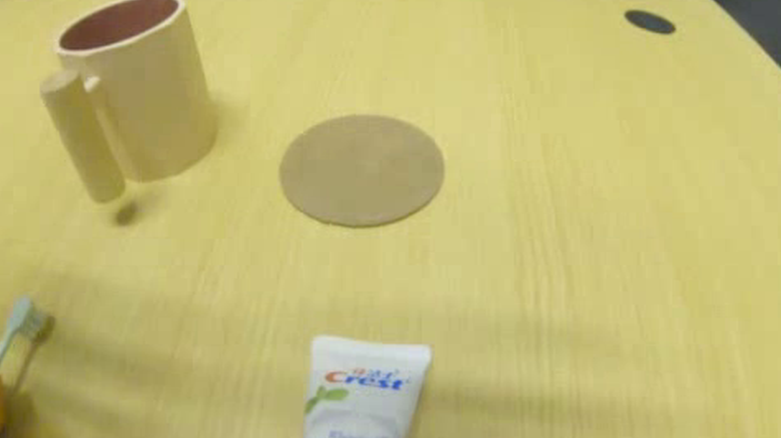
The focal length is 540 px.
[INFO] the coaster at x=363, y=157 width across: 9 centimeters
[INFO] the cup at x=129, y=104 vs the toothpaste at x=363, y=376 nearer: the toothpaste
